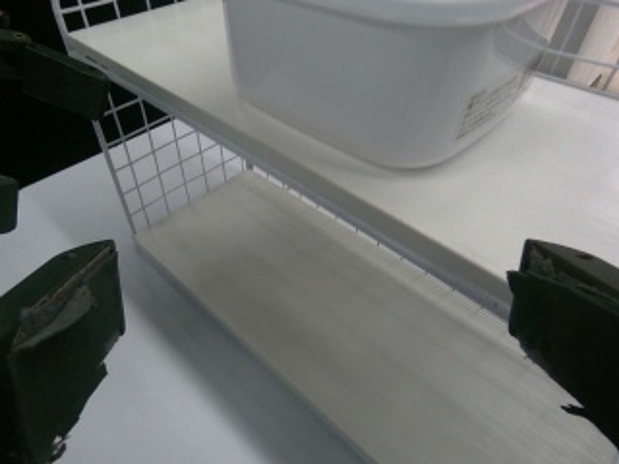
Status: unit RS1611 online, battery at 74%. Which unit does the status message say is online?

The unit reported as online is RS1611.

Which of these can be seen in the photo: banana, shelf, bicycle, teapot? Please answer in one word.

Shelf

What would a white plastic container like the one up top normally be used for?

Storing or holding things

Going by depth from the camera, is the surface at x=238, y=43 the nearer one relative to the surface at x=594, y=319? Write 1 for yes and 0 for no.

0

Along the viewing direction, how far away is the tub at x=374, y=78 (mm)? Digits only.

144

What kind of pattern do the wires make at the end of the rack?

The thin wires cross to form a grid of small openings.

